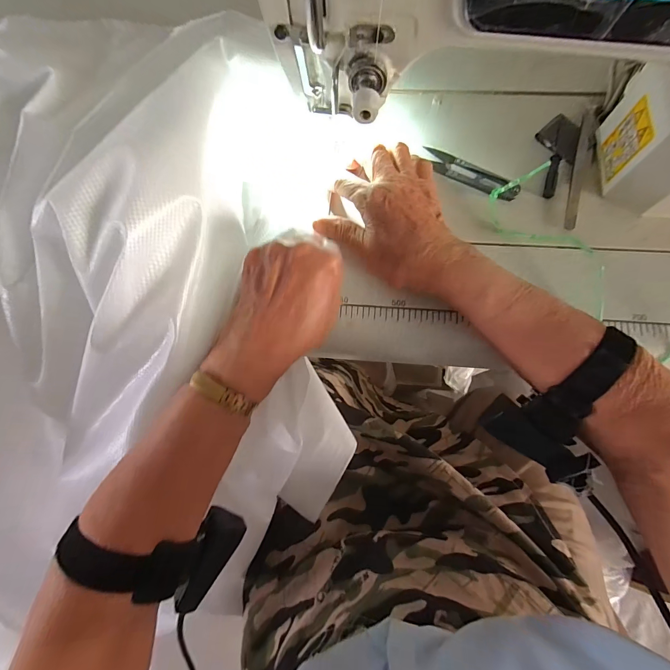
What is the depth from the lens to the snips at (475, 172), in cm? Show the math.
Opposite edges: (422, 147), (520, 190)
Physical span across the view ≈ 10.0 cm
Span in the image = √((520 - 422)² + (190 - 147)²) = 107 px
Focal length ≈ 350 px
Depth = focal length × physical span / span in the image = 350 × 10.0 / 107 = 32.7 cm
